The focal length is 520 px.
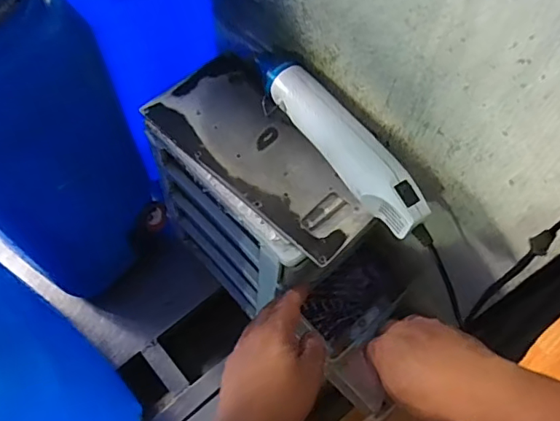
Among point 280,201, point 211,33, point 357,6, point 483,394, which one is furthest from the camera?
point 211,33

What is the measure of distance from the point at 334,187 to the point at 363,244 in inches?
6.28

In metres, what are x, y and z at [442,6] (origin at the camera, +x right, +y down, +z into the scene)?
(0.108, -0.136, 0.351)

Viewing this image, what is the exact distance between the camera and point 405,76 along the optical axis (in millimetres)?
418

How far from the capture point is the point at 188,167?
1.605 feet

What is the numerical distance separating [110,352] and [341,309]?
0.306m

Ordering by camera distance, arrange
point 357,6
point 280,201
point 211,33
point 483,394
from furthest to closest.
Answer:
point 211,33 → point 280,201 → point 357,6 → point 483,394

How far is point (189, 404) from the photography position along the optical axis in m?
0.639

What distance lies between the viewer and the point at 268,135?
19.79 inches

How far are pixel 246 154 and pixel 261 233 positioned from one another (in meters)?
0.084

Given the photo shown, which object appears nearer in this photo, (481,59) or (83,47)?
(481,59)

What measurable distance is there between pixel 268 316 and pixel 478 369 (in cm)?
16.9

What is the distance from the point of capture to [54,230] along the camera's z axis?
518mm

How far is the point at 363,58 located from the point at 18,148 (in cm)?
30.3

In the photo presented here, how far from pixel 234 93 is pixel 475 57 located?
0.251 m

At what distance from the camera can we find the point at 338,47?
45.9 centimetres

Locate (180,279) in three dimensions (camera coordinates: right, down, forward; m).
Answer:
(-0.140, 0.097, 0.719)

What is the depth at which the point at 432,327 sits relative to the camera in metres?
0.414

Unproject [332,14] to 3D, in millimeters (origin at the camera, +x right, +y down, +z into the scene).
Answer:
(44, -164, 437)

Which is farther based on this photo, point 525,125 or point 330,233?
point 330,233

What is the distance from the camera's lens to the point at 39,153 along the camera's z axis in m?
0.449

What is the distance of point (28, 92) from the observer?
16.40 inches

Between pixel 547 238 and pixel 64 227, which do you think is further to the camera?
pixel 64 227
